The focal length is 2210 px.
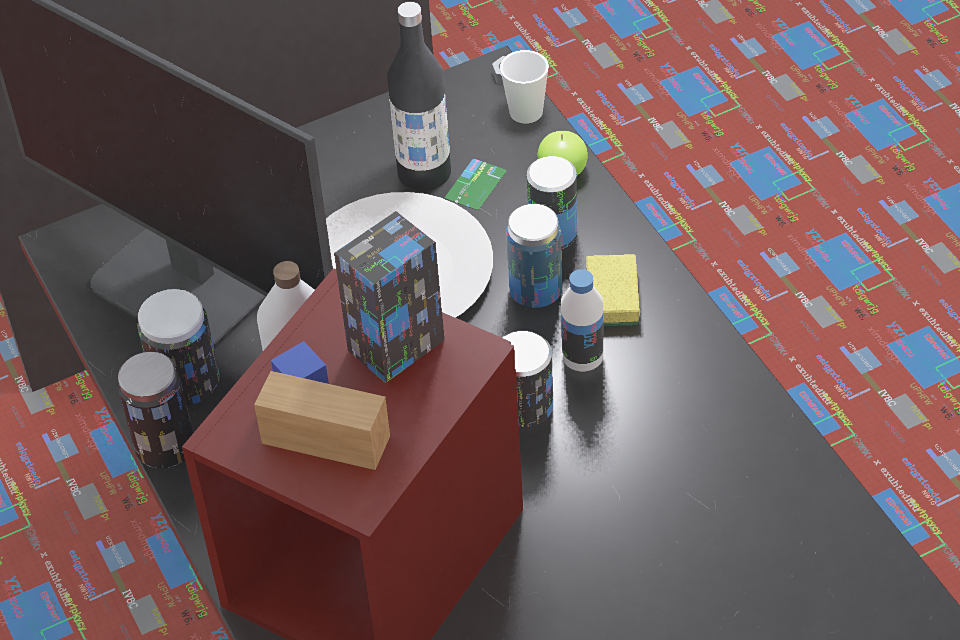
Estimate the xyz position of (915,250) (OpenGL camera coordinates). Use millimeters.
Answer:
(762, 122, -3862)

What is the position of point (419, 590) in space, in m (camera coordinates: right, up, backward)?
(-0.069, -0.308, -2.512)

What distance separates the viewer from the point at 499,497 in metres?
2.630

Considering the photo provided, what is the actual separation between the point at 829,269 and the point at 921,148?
350 millimetres

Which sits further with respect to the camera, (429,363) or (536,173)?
(536,173)

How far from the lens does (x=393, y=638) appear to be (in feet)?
8.191

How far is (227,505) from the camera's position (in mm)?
2532

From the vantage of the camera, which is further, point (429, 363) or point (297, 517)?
point (297, 517)

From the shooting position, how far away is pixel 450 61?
4235 millimetres

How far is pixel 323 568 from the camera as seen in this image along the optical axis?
2663 millimetres

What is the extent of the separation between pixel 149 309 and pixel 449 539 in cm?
52.6

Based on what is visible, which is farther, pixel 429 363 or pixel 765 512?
pixel 765 512

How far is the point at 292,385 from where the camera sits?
93.45 inches

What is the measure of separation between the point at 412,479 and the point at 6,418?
152.4 centimetres

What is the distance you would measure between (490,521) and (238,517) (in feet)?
0.988

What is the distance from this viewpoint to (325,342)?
250.1cm

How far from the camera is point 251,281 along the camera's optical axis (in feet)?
9.383
